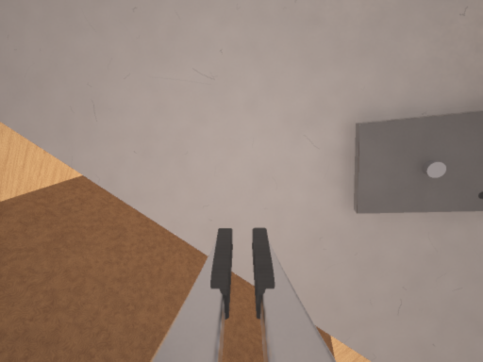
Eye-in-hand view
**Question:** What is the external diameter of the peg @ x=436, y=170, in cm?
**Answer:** 1.1 cm

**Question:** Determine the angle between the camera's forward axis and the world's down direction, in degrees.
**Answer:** 21°

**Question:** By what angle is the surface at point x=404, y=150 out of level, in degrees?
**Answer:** 0°

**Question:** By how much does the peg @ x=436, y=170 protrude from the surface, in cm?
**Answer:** 0.6 cm

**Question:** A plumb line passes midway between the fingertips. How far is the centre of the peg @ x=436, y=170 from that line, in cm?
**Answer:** 12.3 cm

